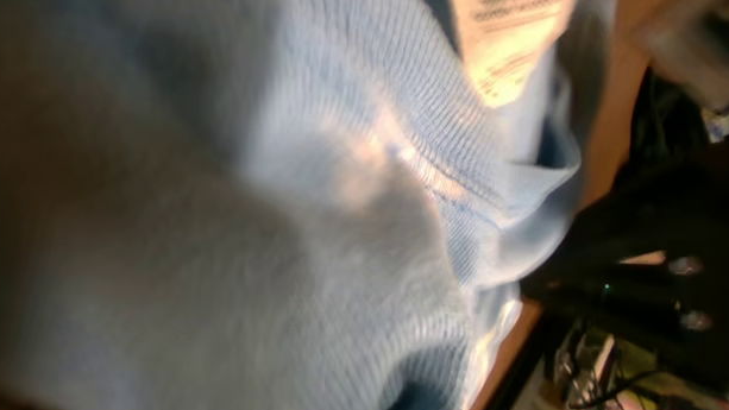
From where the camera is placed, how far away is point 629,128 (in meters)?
0.38

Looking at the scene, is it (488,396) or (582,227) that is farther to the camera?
(488,396)

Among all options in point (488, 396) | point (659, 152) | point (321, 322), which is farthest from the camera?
point (659, 152)

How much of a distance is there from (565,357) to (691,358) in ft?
0.88

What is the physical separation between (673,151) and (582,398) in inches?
11.04

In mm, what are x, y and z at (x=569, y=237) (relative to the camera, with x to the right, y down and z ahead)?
(90, 14, 169)

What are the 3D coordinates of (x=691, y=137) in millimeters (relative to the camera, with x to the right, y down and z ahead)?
(342, -71, 399)

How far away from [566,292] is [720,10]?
112mm

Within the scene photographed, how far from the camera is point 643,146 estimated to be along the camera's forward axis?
406mm

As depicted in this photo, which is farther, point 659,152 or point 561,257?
point 659,152

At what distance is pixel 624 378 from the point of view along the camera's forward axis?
0.37m

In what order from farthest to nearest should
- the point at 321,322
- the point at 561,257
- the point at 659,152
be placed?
the point at 659,152
the point at 561,257
the point at 321,322

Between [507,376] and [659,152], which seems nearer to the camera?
[507,376]

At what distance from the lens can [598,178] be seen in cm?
34.8

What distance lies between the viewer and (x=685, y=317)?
142 millimetres

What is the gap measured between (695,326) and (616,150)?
0.913 ft

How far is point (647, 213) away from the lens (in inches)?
5.94

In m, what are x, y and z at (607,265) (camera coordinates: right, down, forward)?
(0.096, 0.024, 0.152)

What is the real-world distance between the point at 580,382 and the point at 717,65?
36.0cm

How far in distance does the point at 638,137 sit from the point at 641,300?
315 millimetres

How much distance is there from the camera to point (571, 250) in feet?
0.54

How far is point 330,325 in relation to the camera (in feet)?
0.34

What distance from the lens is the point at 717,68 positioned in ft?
0.42
